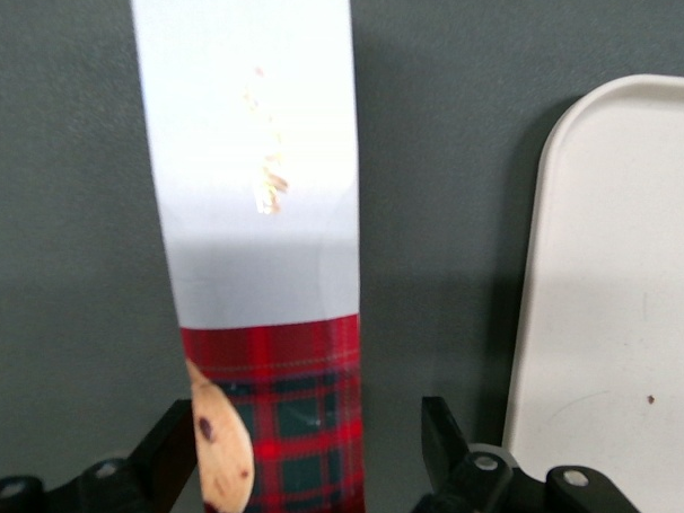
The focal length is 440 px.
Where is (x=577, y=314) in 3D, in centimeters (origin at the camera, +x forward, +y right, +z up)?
(18.1, 9.8, -2.4)

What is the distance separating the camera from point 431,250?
175mm

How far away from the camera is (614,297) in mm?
182

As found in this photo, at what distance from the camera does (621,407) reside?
7.48 inches

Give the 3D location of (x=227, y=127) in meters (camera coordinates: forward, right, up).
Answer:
(0.077, -0.020, 0.023)

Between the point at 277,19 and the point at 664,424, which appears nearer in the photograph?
the point at 277,19

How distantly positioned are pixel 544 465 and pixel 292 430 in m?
0.157

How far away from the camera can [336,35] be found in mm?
79

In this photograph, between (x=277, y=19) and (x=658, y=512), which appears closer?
(x=277, y=19)

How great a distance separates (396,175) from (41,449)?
0.589 ft

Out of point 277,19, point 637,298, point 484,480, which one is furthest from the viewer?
point 637,298

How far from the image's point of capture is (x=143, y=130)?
6.24 inches

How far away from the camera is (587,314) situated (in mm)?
182

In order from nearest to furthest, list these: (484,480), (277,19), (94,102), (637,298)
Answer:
(277,19)
(484,480)
(94,102)
(637,298)

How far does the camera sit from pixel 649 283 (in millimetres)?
182

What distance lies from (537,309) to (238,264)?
5.61 inches

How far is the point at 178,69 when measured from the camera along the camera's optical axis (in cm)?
7.6

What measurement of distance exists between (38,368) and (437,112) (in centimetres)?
18.3

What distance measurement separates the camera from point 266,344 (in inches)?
3.23

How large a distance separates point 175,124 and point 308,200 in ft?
0.087

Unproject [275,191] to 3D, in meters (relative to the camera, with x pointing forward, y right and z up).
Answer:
(0.079, -0.012, 0.012)
